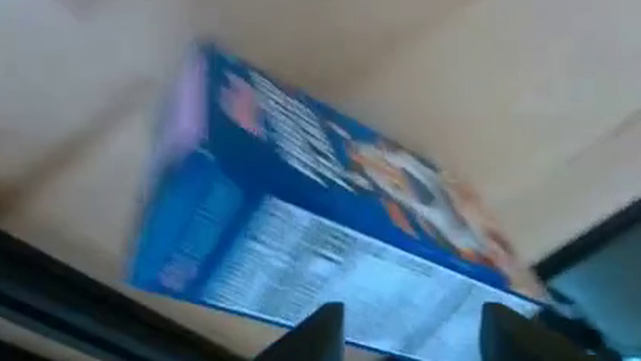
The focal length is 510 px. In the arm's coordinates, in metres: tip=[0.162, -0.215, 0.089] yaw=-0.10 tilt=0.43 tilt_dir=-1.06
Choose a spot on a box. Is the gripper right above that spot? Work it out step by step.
Box: at (323, 221)
Going straight down, the gripper lands at: (381, 237)
Error right in the image ≈ -0.015 m
Error up in the image ≈ 0.011 m
Image right, in the arm's axes = (cos(yaw), sin(yaw)) = (cos(-0.10), sin(-0.10)) = (0.995, -0.100)
Image up, in the arm's axes = (-sin(yaw), cos(yaw)) = (0.100, 0.995)
Move = error right × image right + error up × image up = -0.015 × (0.995, -0.100) + 0.011 × (0.100, 0.995) = (-0.014, 0.012) m
Target = tip + move = (0.162, -0.215) + (-0.014, 0.012) = (0.148, -0.203) m
Distance to move = √((-0.014)² + 0.012²) = 0.018 m
Lined up (within 0.02 m)? 0.018 < 0.02, so yes
